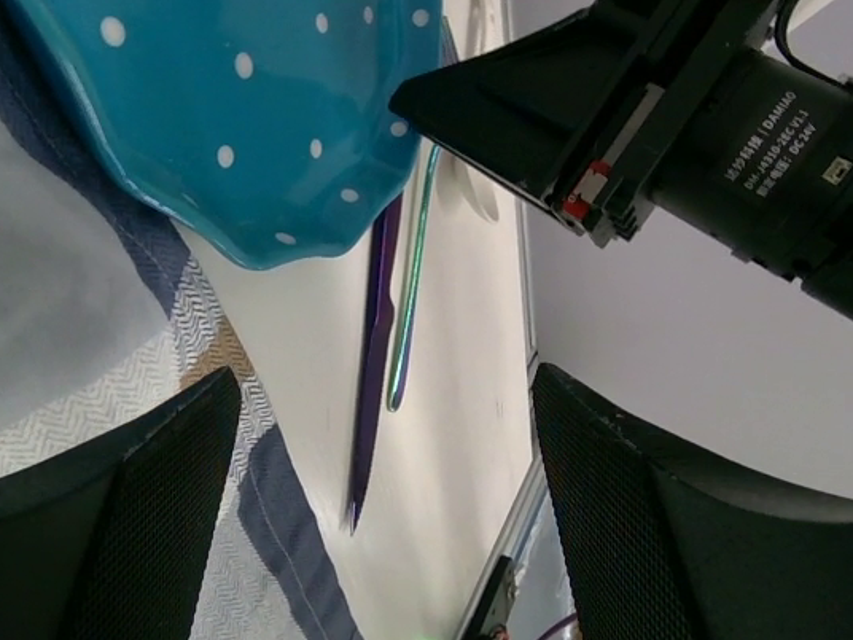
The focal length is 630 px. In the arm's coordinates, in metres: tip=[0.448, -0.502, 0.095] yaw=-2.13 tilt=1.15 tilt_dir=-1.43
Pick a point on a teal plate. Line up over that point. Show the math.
Teal plate: pixel (228, 53)
Going straight down, the gripper lands at: (173, 325)
Offset right in the picture ≈ 0.028 m
Offset up in the picture ≈ 0.078 m
Picture right, in the arm's axes = (cos(yaw), sin(yaw)) = (cos(-2.13), sin(-2.13)) = (-0.531, -0.848)
Picture up, in the arm's axes = (-sin(yaw), cos(yaw)) = (0.848, -0.531)
Move = offset right × picture right + offset up × picture up = 0.028 × (-0.531, -0.848) + 0.078 × (0.848, -0.531) = (0.051, -0.065) m
New position = tip + move = (0.448, -0.502) + (0.051, -0.065) = (0.499, -0.567) m
Distance to move = √(0.051² + (-0.065)²) = 0.083 m
Lined up to begin with (within 0.02 m)? 0.083 ≥ 0.02, so no
